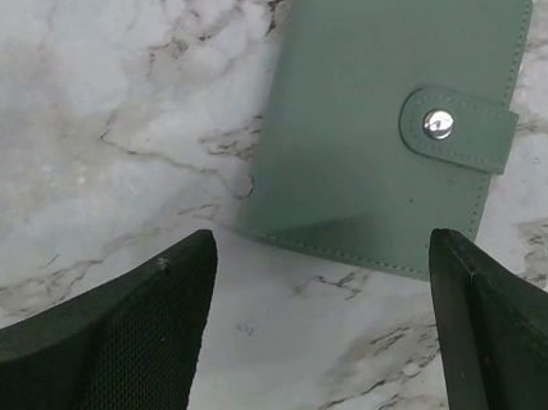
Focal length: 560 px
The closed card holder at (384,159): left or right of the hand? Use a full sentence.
To grasp the closed card holder at (384,159), the jaws have to slide right.

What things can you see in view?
I can see a green wallet-like case with a snap strap, a marble-patterned surface, and my two dark gripper fingers.

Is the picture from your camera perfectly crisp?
No, it looks a little soft and grainy.

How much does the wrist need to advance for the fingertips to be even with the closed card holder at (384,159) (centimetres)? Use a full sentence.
Looking down the gripper's axis, the fingertips are behind the closed card holder at (384,159) by 3.8 cm.

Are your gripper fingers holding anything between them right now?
No, there is nothing gripped between my fingers.

